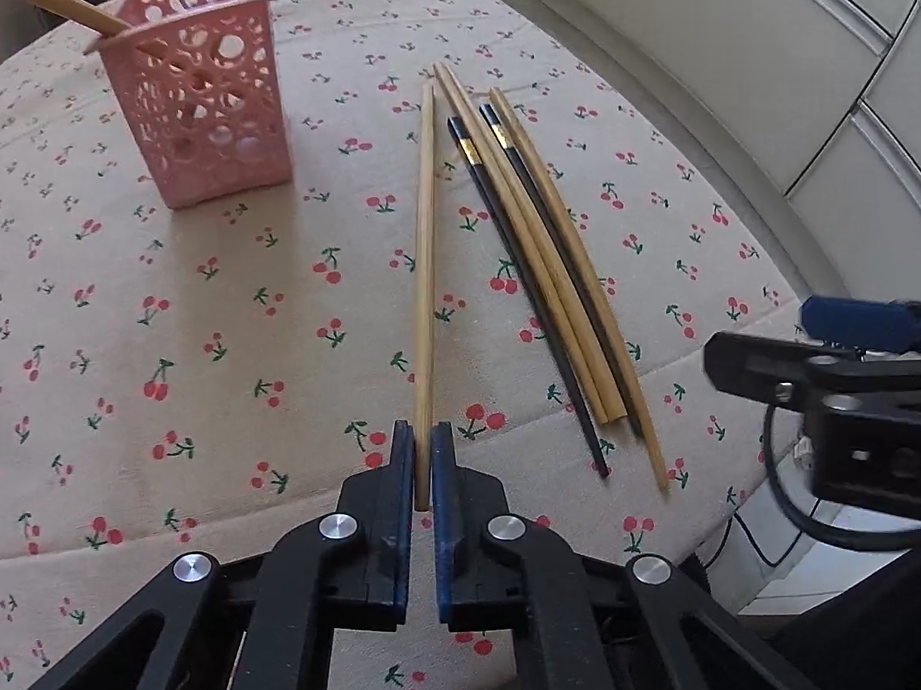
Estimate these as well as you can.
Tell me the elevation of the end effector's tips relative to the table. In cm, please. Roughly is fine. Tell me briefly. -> I'd estimate 3 cm.
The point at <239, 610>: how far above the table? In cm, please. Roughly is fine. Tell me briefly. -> It's 9 cm up.
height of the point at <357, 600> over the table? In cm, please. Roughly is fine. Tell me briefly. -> Its height is 9 cm.
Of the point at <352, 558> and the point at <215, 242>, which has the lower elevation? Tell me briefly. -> The point at <215, 242> is lower.
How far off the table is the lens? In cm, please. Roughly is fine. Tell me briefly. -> It's 17 cm up.
